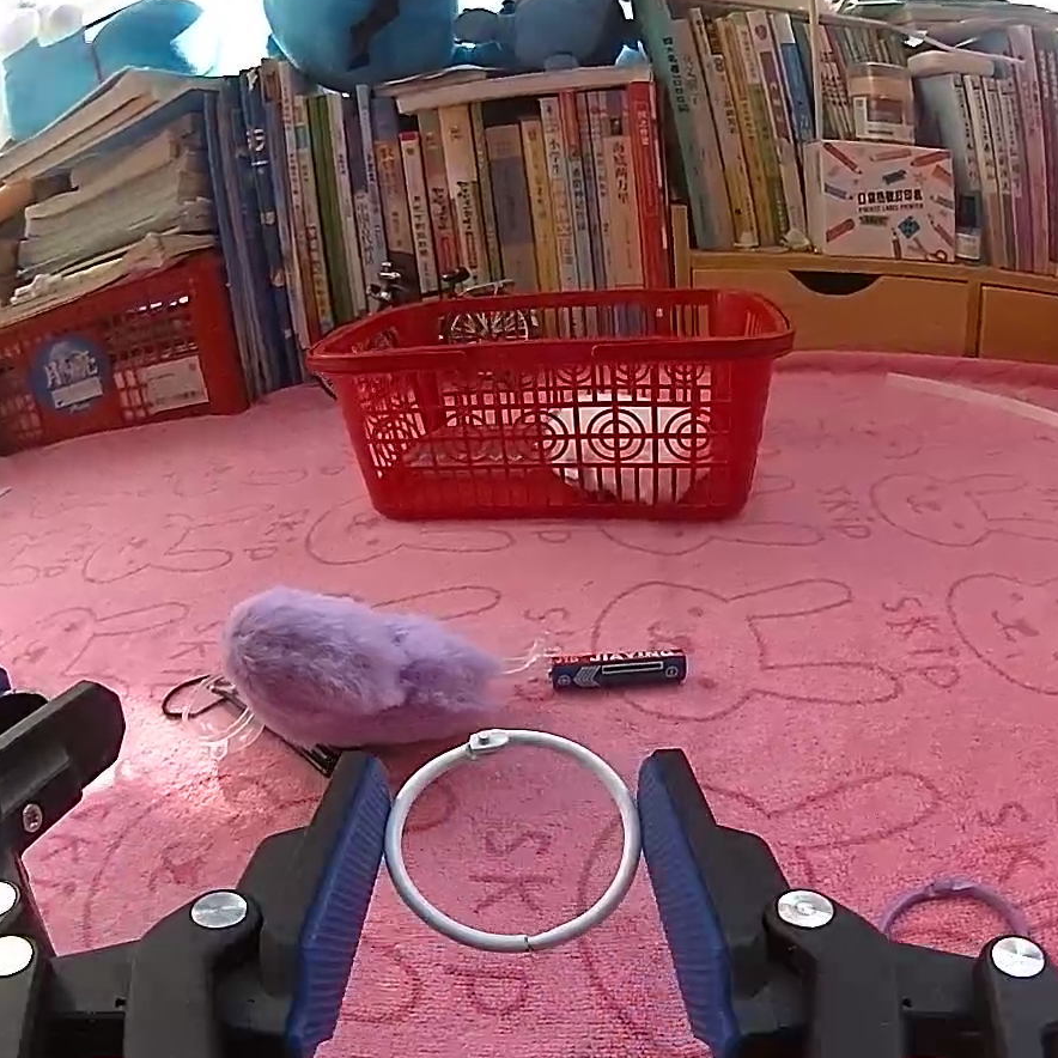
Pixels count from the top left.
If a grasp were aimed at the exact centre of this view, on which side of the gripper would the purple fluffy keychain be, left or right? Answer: Left.
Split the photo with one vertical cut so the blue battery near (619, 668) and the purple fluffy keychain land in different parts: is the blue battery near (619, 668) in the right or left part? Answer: Right.
